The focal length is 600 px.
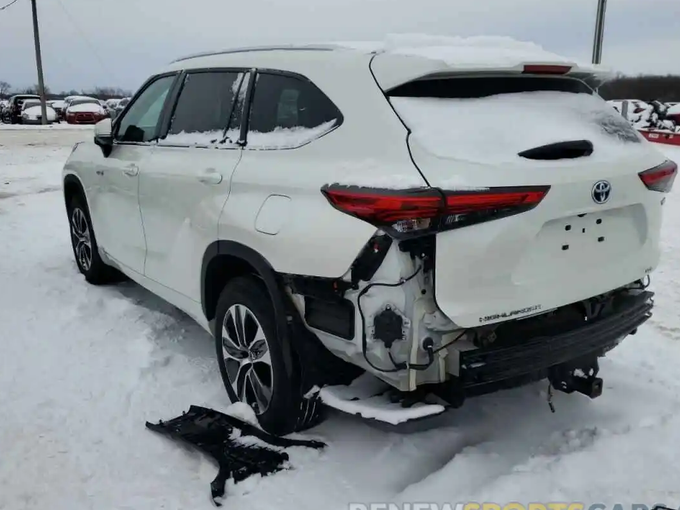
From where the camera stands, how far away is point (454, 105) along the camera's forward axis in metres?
2.50

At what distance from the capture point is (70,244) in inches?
272

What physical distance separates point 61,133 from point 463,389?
26.2 m

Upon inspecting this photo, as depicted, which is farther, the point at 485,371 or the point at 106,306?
the point at 106,306

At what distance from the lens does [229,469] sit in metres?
2.80

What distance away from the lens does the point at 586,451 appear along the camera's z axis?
2869 millimetres

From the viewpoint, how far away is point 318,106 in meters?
2.75

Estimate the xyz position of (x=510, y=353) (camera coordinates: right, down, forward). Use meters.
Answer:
(0.70, 0.41, 2.44)

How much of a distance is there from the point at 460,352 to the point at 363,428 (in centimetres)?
102

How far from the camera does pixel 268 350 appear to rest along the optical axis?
9.56ft

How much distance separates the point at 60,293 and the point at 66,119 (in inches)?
1215

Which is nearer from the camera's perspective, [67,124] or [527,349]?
[527,349]

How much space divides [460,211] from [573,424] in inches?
63.7

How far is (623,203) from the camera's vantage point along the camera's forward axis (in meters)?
2.62

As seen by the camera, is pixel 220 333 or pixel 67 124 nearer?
pixel 220 333

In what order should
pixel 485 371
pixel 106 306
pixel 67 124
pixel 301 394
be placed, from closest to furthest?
pixel 485 371, pixel 301 394, pixel 106 306, pixel 67 124

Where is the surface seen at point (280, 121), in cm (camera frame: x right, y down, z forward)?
(-30, -67, 297)

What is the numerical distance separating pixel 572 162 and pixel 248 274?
165 cm

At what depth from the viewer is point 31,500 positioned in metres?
2.69

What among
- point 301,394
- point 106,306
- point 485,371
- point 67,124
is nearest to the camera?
point 485,371

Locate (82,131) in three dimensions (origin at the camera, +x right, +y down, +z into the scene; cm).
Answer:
(-1113, -533, 2605)

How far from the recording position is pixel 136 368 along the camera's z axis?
3.84 metres

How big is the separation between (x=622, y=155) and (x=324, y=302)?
152cm
